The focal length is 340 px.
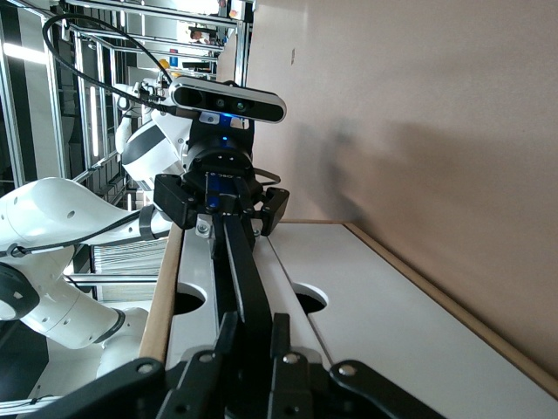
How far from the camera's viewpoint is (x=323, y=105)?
0.507 metres

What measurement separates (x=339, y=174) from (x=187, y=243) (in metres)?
0.236

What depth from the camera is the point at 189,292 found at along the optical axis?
0.219 m

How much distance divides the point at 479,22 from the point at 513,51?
41mm

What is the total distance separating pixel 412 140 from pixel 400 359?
192mm

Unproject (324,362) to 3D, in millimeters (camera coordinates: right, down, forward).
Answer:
(21, 72, 159)

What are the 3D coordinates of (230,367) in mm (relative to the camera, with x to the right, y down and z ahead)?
(-19, 60, 127)

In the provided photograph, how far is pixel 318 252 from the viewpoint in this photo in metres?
0.299

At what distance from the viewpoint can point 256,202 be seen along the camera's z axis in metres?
0.331

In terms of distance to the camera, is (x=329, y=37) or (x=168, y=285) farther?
(x=329, y=37)

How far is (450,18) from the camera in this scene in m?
0.251

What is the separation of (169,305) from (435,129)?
231 millimetres

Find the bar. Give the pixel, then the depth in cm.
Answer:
(244, 271), 17.8 cm

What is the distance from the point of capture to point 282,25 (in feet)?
2.606

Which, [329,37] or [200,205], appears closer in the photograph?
[200,205]

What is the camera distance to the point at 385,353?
0.558 ft

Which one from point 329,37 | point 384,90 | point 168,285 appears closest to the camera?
point 168,285

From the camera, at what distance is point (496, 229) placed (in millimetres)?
206
